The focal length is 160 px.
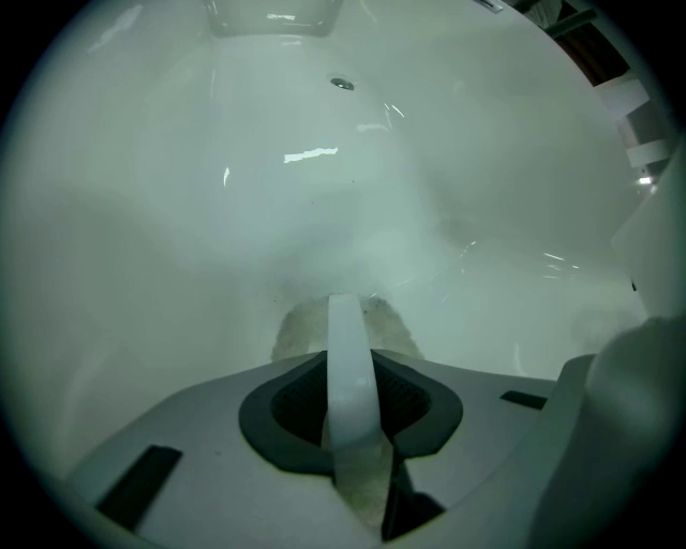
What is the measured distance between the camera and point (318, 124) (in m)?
0.23

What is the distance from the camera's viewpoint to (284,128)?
0.21m
